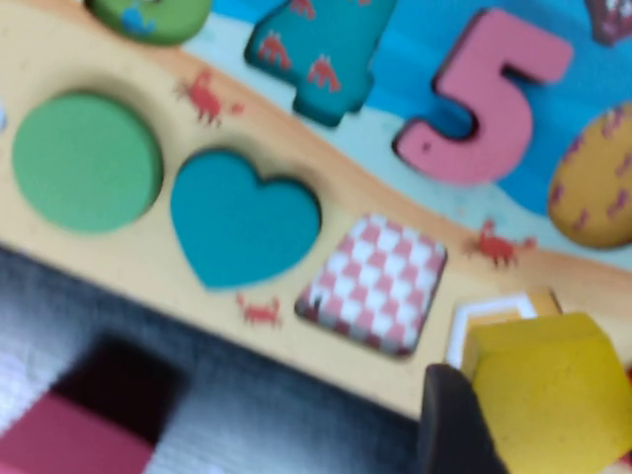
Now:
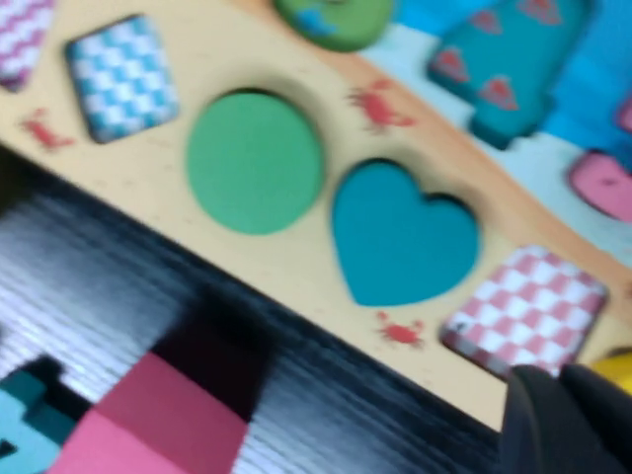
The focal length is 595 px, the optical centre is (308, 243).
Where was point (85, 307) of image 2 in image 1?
out of view
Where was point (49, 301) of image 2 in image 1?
out of view
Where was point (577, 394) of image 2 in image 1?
on the gripper
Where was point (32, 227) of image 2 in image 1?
out of view
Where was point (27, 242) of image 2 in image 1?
out of view
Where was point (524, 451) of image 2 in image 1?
on the gripper
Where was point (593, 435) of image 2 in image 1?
on the gripper
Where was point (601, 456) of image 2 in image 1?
on the gripper
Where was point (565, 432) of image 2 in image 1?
on the gripper
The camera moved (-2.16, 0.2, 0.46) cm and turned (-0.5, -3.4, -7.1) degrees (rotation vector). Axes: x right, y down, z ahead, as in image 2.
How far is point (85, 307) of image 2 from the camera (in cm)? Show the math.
Match in image 1: out of view, so can't triangulate
Estimated depth ≈ 18.0 cm
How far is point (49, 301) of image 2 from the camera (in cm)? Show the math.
Match in image 1: out of view, so can't triangulate
Estimated depth ≈ 18.2 cm
